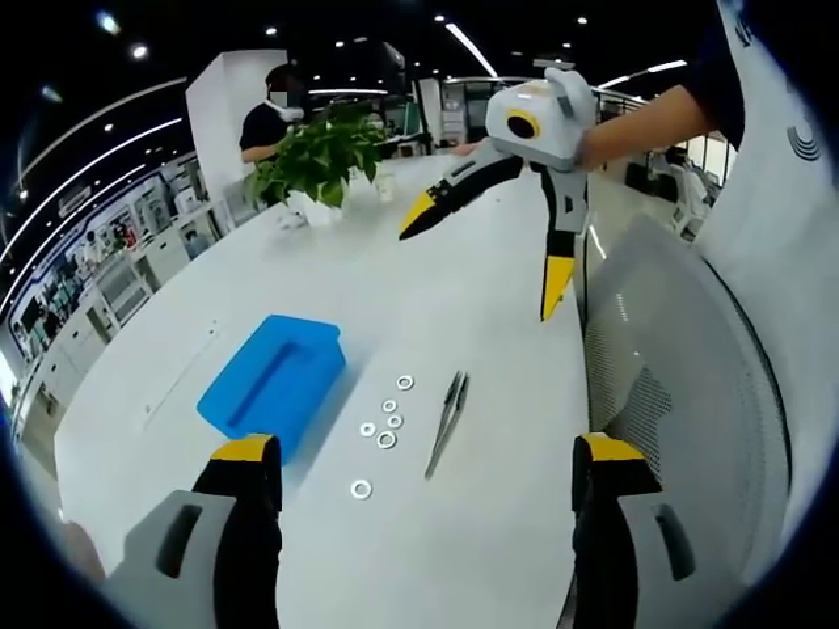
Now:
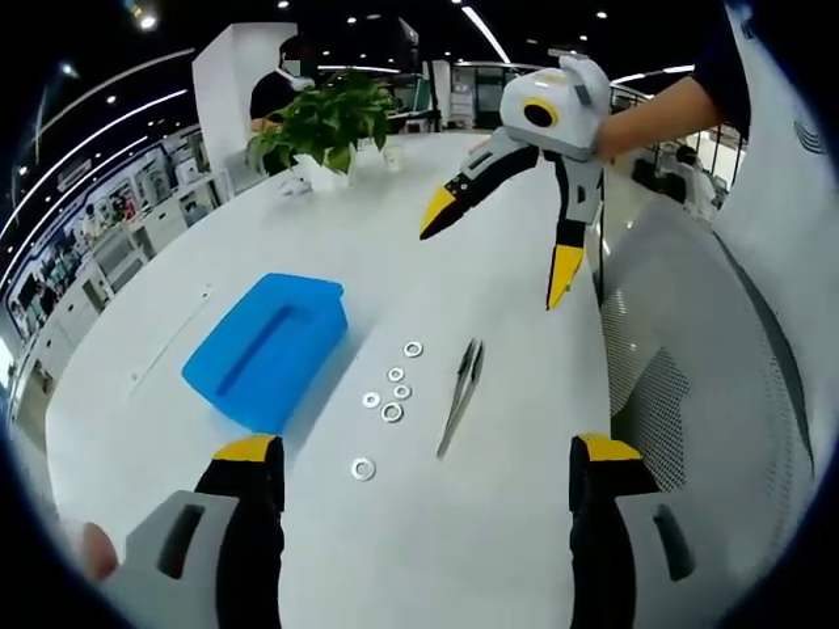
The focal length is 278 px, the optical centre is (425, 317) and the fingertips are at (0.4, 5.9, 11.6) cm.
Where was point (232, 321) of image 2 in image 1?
[241, 360]
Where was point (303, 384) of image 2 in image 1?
[307, 415]
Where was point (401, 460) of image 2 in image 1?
[396, 482]
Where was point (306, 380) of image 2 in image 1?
[309, 412]
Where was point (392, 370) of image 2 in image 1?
[386, 402]
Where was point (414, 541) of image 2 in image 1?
[408, 551]
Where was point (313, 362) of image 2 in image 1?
[315, 397]
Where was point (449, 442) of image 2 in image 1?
[436, 464]
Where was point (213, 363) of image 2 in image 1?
[224, 398]
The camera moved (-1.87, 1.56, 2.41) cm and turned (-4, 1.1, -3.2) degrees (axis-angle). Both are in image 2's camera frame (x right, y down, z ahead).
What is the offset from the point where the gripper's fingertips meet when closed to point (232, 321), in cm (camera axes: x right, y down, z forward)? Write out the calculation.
Match in image 1: (241, 360)
Lens distortion: too large to triangulate
Estimated depth: about 25.7 cm
Right of the camera: about -21.6 cm
Down from the camera: about 0.5 cm
Offset = (right, down, depth) - fingertips = (-21.6, 0.5, 25.7) - (0.4, 5.9, 11.6) = (-22.0, -5.4, 14.1) cm
Between the fingers? no
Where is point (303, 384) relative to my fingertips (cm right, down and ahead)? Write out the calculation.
Match in image 1: (307, 415)
Lens distortion: too large to triangulate
Estimated depth: about 23.9 cm
Right of the camera: about -11.5 cm
Down from the camera: about 6.4 cm
Offset = (right, down, depth) - fingertips = (-11.5, 6.4, 23.9) - (0.4, 5.9, 11.6) = (-11.9, 0.5, 12.3) cm
Between the fingers? no
